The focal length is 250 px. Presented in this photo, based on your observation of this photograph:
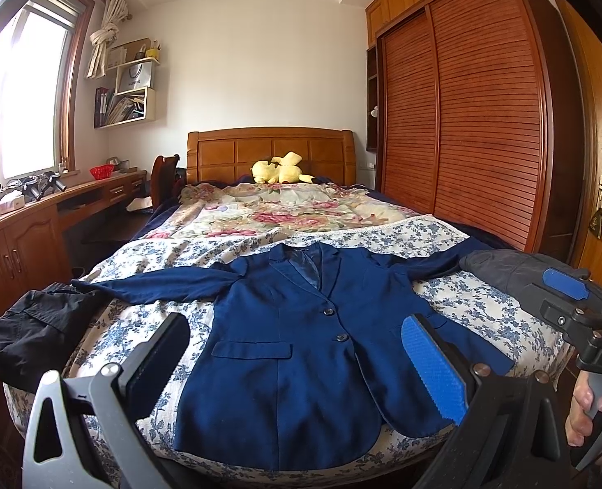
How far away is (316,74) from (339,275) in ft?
6.624

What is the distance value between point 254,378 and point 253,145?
196.1 centimetres

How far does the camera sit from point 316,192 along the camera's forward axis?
5.754ft

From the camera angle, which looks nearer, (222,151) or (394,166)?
(394,166)

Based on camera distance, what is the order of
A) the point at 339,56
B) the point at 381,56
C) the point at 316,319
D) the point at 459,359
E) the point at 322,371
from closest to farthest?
1. the point at 459,359
2. the point at 322,371
3. the point at 316,319
4. the point at 381,56
5. the point at 339,56

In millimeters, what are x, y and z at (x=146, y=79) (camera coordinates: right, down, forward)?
(-1265, -1361, 1454)

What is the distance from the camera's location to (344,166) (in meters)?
2.138

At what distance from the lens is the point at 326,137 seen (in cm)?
207.2

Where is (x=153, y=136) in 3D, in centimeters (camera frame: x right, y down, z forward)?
(-131.5, -96.5, 181.6)

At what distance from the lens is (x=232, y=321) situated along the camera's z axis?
1.485 feet

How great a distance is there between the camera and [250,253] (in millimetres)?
832

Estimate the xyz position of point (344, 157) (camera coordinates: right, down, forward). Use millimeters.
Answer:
(393, -772, 2129)

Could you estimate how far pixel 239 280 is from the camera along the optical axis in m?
0.598

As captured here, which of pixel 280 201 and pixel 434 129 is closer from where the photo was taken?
pixel 434 129

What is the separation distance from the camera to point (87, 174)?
1424mm

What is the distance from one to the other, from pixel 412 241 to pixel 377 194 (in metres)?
0.897

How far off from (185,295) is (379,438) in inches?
19.33

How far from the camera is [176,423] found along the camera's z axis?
0.730 feet

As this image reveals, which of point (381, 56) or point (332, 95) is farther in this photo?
point (332, 95)

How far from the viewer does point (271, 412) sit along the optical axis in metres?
0.264

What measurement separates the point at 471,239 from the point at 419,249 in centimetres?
21.7

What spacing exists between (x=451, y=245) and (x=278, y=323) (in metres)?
0.698

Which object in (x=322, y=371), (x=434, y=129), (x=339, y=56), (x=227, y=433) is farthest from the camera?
(x=339, y=56)
